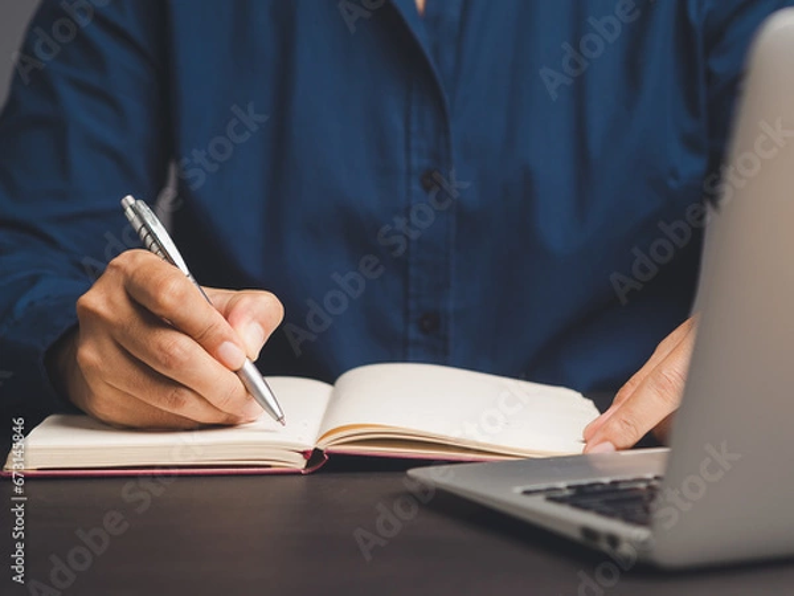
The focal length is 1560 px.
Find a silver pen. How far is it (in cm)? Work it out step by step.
Location: (175, 258)
Opposite edges: (127, 195), (283, 423)
Apparent span = sqrt((283 - 127)**2 + (423 - 195)**2) = 276 px
True span ~ 13.3 cm
Depth = focal length * true span / apparent span = 1560 * 13.3 / 276 = 75.2 cm
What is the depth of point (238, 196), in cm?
98.5
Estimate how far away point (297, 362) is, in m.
0.986
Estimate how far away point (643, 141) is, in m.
0.978
